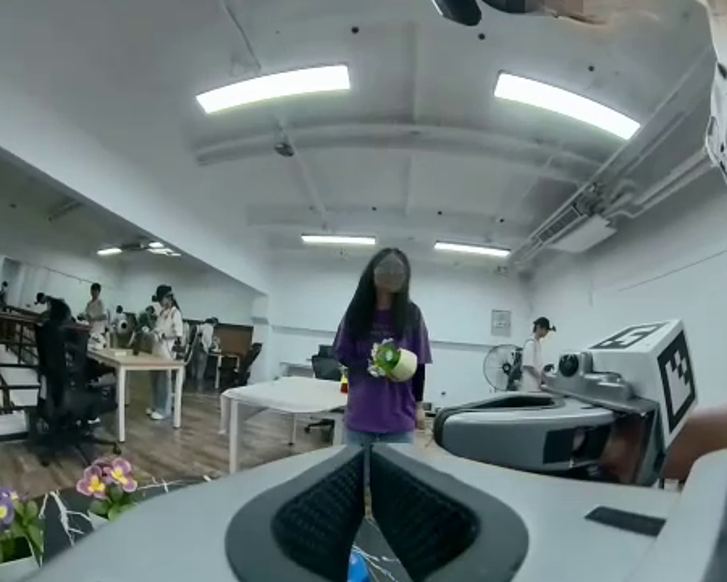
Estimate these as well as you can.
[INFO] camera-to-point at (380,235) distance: 4.48 metres.
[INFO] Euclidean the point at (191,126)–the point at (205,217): 1.25 metres.
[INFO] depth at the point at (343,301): 4.83 metres.
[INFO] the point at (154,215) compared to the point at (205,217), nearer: The point at (154,215).
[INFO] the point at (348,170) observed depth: 3.15 metres.
